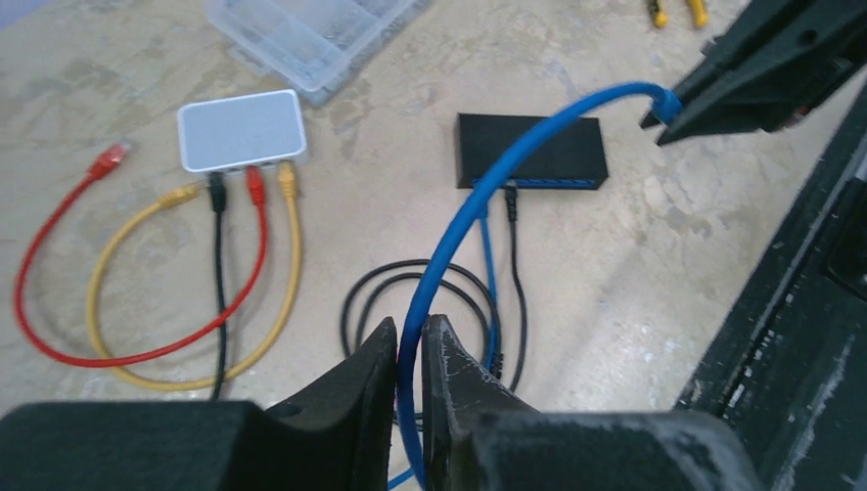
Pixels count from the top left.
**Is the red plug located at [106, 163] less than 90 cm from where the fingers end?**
yes

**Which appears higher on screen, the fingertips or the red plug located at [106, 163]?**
the red plug located at [106, 163]

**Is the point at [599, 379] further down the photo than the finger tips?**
yes

